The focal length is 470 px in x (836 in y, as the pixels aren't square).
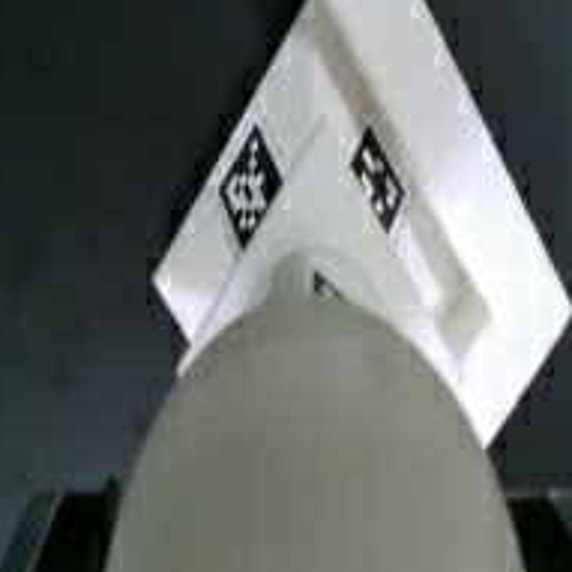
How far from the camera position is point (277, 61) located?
0.174 meters

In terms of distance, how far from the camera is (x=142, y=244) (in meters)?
0.193

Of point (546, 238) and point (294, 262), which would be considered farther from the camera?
point (546, 238)

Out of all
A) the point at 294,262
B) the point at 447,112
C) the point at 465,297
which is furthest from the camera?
the point at 465,297

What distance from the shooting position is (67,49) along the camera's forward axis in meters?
0.182

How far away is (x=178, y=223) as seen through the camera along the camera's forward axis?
19.2 cm

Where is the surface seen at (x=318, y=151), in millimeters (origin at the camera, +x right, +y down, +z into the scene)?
(9, -20, 125)

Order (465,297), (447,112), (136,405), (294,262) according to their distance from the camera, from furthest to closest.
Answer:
(136,405)
(465,297)
(447,112)
(294,262)

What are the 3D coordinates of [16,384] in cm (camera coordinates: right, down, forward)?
(-11.6, 2.4, 20.1)

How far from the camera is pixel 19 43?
0.182 metres

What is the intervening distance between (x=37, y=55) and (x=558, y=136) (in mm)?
204

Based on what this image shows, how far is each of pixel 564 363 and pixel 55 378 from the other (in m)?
0.215

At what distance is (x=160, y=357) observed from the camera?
0.200 metres

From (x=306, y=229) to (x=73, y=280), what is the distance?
0.116 m

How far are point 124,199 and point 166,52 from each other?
38 mm

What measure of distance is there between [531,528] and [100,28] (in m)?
0.170

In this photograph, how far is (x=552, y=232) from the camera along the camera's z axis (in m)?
0.194

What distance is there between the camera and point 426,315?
132mm

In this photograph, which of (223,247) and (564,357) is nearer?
(223,247)

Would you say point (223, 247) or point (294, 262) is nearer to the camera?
point (294, 262)

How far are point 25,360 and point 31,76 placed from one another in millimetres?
67

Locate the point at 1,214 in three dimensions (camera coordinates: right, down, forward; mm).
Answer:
(-117, -17, 191)

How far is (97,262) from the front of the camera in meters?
0.194
